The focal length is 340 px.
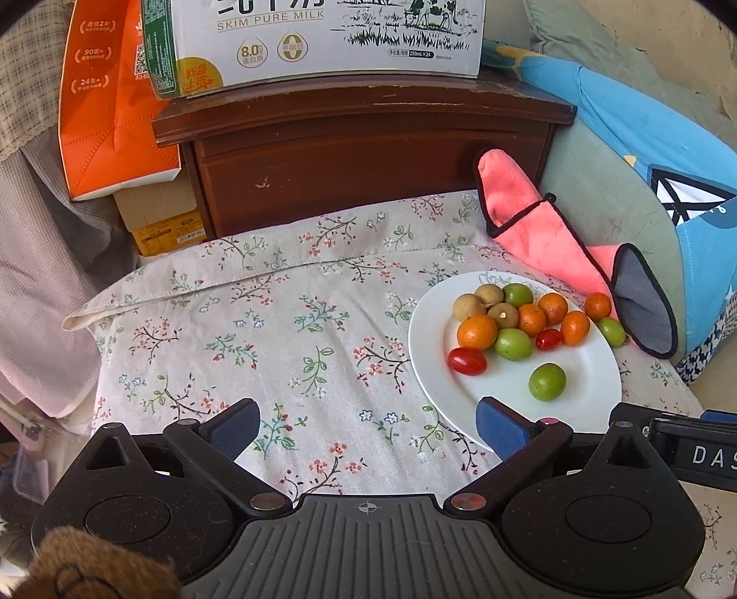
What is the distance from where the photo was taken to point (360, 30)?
10.44 inches

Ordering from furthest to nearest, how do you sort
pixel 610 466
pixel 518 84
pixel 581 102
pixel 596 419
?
1. pixel 518 84
2. pixel 581 102
3. pixel 596 419
4. pixel 610 466

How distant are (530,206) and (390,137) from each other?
187mm

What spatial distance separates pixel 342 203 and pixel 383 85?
0.142 meters

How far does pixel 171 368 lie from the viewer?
26.1 cm

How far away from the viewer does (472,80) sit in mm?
330

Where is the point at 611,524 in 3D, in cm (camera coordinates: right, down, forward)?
(4.6, 3.9, 4.4)

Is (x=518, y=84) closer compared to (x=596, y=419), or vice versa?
(x=596, y=419)

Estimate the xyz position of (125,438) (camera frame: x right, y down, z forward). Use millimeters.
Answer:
(-68, 33, 74)

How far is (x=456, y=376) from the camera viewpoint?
0.259 meters

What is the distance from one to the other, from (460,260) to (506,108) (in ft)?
0.626

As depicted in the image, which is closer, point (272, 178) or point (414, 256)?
point (272, 178)

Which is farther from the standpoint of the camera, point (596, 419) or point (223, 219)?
point (223, 219)

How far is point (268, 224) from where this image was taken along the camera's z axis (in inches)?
14.11

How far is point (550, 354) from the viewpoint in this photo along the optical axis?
28.3 centimetres

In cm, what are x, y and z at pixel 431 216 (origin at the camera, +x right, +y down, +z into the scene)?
(7.0, -11.6, 37.6)

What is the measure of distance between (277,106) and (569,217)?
0.396 m

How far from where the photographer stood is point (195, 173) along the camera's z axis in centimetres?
29.5

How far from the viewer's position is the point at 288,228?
338 mm

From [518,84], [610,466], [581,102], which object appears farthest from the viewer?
[518,84]

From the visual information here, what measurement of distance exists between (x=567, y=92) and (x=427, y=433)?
0.464 metres

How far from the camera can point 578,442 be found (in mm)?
82

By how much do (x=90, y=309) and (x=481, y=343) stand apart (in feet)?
1.298
